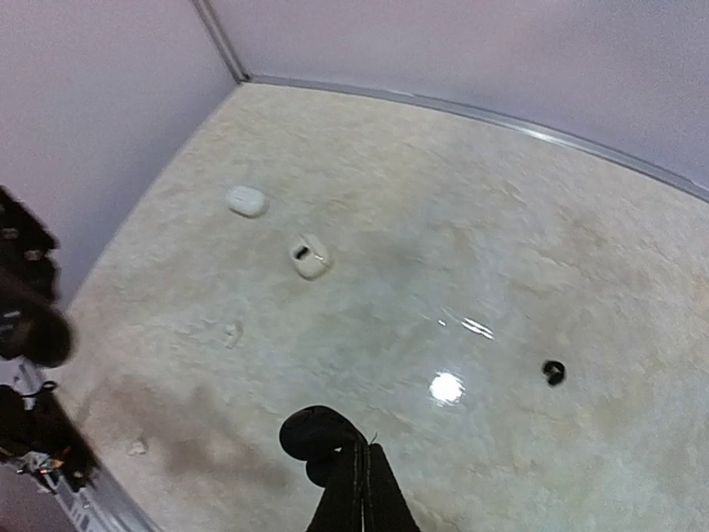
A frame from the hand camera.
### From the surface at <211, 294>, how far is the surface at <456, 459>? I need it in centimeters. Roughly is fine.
Just about 36cm.

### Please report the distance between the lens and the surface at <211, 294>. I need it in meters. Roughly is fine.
Looks like 0.48m.

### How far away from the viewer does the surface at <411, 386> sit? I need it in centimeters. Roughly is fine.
Roughly 37cm from the viewpoint.

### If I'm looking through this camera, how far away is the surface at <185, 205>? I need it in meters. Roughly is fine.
Roughly 0.58m from the viewpoint.

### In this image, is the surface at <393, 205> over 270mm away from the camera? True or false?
True.

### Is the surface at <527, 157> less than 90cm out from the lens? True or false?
True.

